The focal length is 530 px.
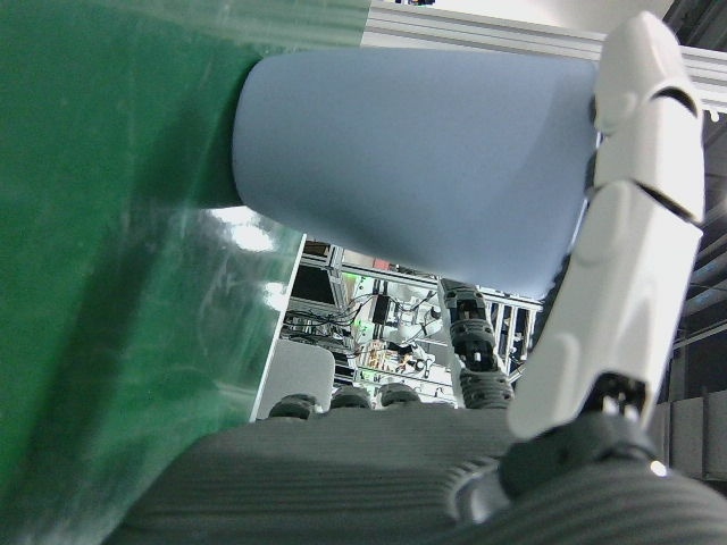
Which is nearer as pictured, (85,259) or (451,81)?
(85,259)

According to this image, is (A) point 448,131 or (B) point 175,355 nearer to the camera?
(A) point 448,131

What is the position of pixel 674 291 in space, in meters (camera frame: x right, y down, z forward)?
(0.045, 0.002, 0.076)

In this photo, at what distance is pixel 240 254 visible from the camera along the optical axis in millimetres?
185

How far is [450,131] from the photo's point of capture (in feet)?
0.400

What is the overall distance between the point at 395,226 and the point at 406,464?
0.069m

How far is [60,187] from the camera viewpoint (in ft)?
0.263

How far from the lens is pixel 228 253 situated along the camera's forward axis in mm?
172

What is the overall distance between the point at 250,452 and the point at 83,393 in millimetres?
42

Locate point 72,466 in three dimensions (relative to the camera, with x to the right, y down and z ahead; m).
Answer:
(-0.062, 0.040, 0.111)

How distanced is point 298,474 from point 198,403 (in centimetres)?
11.1

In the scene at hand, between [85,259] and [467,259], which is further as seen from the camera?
[467,259]

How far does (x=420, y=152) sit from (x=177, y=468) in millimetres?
84

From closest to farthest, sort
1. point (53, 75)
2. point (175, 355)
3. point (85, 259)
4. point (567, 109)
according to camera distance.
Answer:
point (53, 75)
point (85, 259)
point (567, 109)
point (175, 355)

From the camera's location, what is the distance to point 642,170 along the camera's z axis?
7.9 cm

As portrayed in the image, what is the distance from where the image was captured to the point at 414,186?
0.419ft

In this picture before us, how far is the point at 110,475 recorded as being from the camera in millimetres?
129

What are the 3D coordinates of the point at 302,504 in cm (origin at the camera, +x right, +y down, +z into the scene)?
(-0.9, 3.4, 7.8)

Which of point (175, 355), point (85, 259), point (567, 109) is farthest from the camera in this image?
point (175, 355)

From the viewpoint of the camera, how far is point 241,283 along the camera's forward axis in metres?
0.196

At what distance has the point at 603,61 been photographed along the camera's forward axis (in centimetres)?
9.7

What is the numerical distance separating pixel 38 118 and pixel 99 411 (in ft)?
0.229
